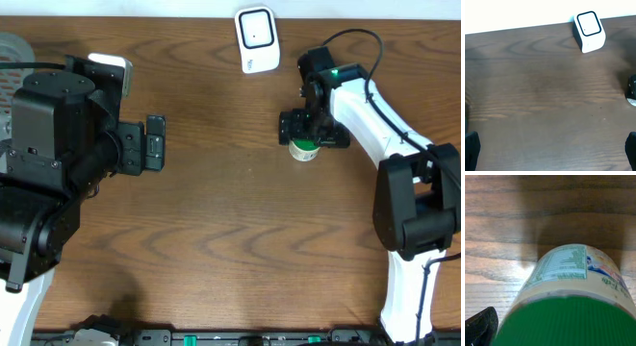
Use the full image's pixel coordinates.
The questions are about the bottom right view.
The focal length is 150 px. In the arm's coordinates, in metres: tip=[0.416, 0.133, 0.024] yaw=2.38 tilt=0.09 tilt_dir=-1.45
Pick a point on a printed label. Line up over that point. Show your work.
Printed label: at (562, 266)
Where the gripper would land: (573, 286)
Error right in the picture ≈ -0.003 m
Error up in the picture ≈ 0.037 m
Picture right, in the arm's axes = (cos(yaw), sin(yaw)) = (cos(2.38), sin(2.38)) = (-0.724, 0.690)
Picture up, in the arm's axes = (-sin(yaw), cos(yaw)) = (-0.690, -0.724)
Move = error right × picture right + error up × picture up = -0.003 × (-0.724, 0.690) + 0.037 × (-0.690, -0.724) = (-0.023, -0.029) m
Target = tip + move = (0.416, 0.133) + (-0.023, -0.029) = (0.393, 0.104) m
Distance to move = √((-0.023)² + (-0.029)²) = 0.037 m
Lined up to begin with (within 0.02 m)? 0.037 ≥ 0.02, so no
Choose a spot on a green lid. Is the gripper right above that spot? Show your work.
Green lid: at (572, 320)
Where the gripper would land: (573, 286)
Error right in the picture ≈ 0.004 m
Error up in the picture ≈ 0.031 m (as if seen from straight overhead; perspective puts the point's pixel below the landing spot)
Picture right, in the arm's axes = (cos(yaw), sin(yaw)) = (cos(2.38), sin(2.38)) = (-0.724, 0.690)
Picture up, in the arm's axes = (-sin(yaw), cos(yaw)) = (-0.690, -0.724)
Move = error right × picture right + error up × picture up = 0.004 × (-0.724, 0.690) + 0.031 × (-0.690, -0.724) = (-0.024, -0.020) m
Target = tip + move = (0.416, 0.133) + (-0.024, -0.020) = (0.392, 0.113) m
Distance to move = √((-0.024)² + (-0.020)²) = 0.031 m
Lined up (within 0.02 m)? 0.031 ≥ 0.02, so no
